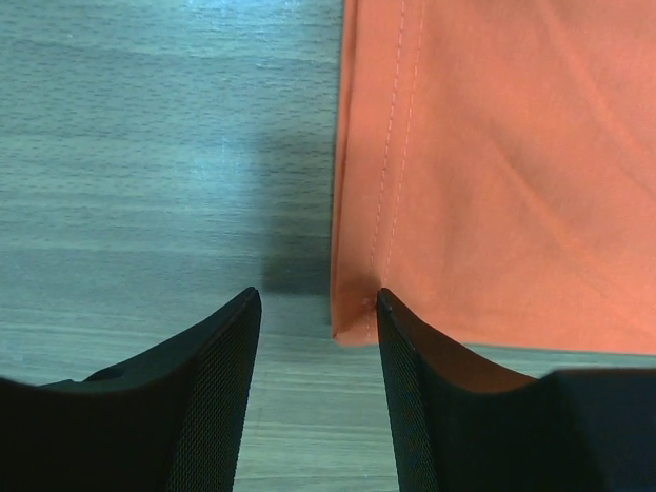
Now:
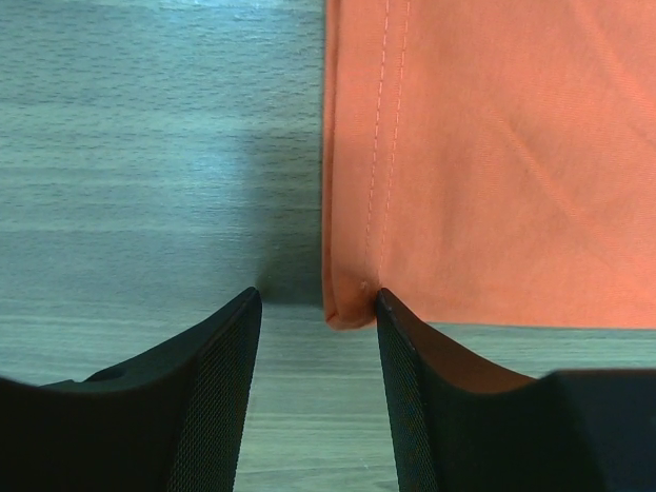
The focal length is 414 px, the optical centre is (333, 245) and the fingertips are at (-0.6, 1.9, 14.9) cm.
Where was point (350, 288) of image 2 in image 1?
[354, 302]
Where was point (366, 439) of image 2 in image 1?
[367, 450]
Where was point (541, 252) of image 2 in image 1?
[537, 278]
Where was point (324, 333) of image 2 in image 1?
[330, 350]
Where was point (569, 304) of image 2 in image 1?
[562, 328]
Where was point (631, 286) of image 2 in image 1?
[621, 313]
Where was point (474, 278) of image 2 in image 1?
[473, 300]
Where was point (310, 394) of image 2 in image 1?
[314, 406]
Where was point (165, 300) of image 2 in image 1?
[182, 315]
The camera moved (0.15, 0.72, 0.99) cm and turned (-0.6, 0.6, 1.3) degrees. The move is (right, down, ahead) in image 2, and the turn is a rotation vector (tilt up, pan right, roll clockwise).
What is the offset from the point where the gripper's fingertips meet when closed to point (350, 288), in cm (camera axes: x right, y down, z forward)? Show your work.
Same point in image 1: (354, 302)
Lens distortion: small
Corrected for the turn = (354, 302) rotated by (0.6, -0.6, -1.3) degrees = (351, 297)
Shift in y = 297 − 288 = 9 px, too small to triangulate
Depth ≈ 15.0 cm
Right of the camera = (x − centre x) × depth ÷ focal length = (350 − 333) × 15.0 ÷ 414 = 0.6 cm
Down from the camera = (y − centre y) × depth ÷ focal length = (288 − 245) × 15.0 ÷ 414 = 1.6 cm
From the fingertips = (right, down, depth) − fingertips = (0.6, 1.6, 15.0) − (-0.6, 1.9, 14.9) = (1.2, -0.3, 0.1) cm
Between the fingers? yes
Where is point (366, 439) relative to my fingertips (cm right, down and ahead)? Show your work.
Same point in image 1: (367, 450)
Lens distortion: small
Corrected for the turn = (367, 450) rotated by (0.6, -0.6, -1.3) degrees = (367, 444)
Shift in y = 444 − 439 = 5 px, too small to triangulate
Depth ≈ 19.7 cm
Right of the camera = (x − centre x) × depth ÷ focal length = (366 − 333) × 19.7 ÷ 414 = 1.6 cm
Down from the camera = (y − centre y) × depth ÷ focal length = (439 − 245) × 19.7 ÷ 414 = 9.2 cm
From the fingertips = (right, down, depth) − fingertips = (1.6, 9.2, 19.7) − (-0.6, 1.9, 14.9) = (2.2, 7.3, 4.8) cm
Between the fingers? no
